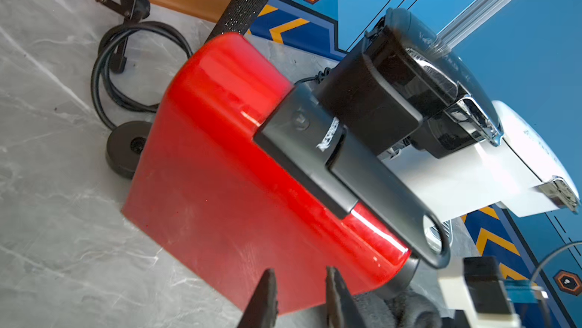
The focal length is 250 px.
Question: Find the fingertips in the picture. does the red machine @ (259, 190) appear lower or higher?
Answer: higher

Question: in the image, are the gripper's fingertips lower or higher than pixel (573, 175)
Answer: lower

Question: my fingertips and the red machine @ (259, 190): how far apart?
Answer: roughly 7 cm

